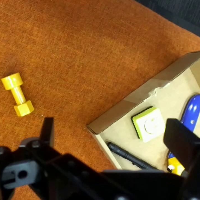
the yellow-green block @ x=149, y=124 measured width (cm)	5.5
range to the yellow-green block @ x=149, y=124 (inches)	14.8
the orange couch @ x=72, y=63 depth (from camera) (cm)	35.7
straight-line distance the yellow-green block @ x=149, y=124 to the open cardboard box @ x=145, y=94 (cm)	6.4
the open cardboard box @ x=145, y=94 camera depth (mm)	347
